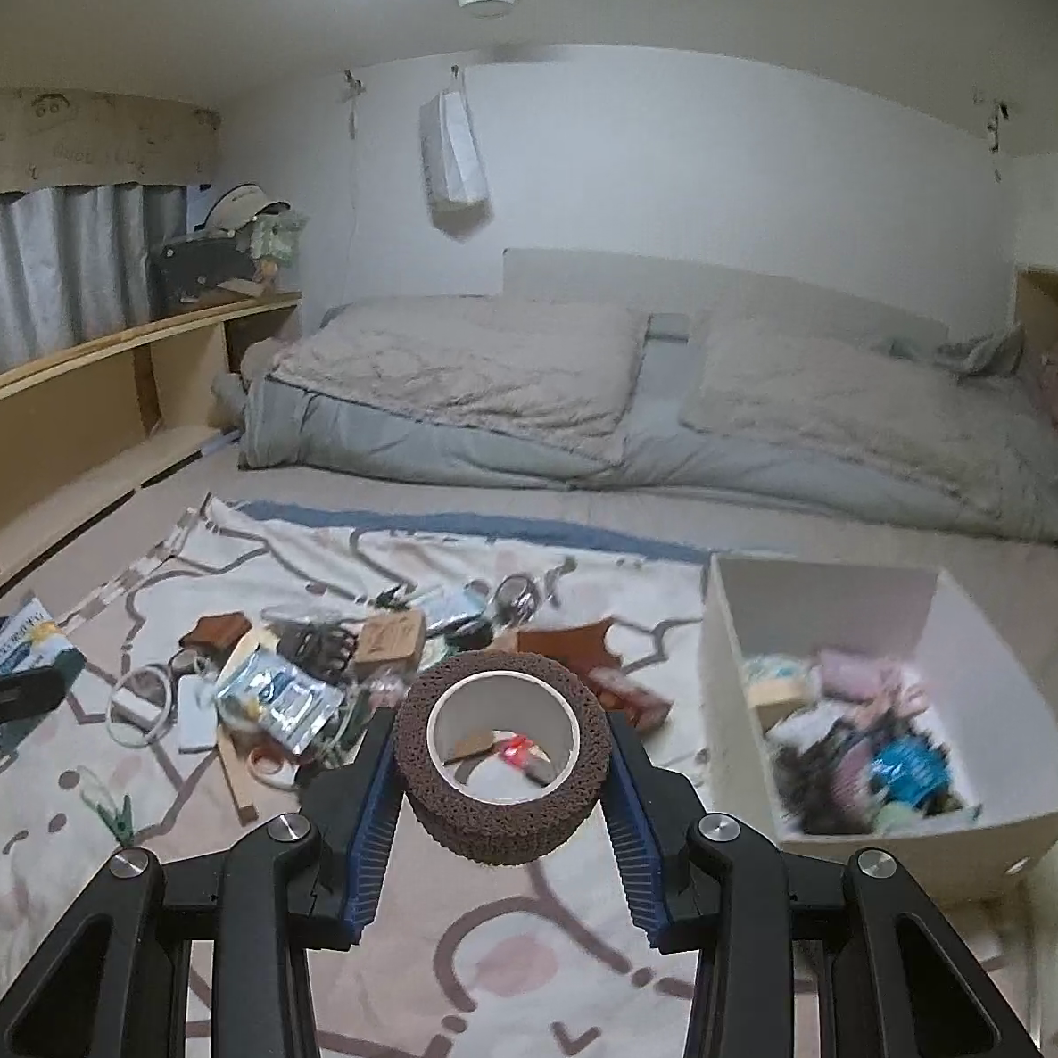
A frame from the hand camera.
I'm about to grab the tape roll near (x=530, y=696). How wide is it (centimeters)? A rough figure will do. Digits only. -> 4
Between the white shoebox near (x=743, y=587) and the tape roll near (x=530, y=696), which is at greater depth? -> white shoebox
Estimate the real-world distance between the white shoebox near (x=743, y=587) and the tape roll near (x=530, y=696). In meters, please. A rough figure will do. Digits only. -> 0.43
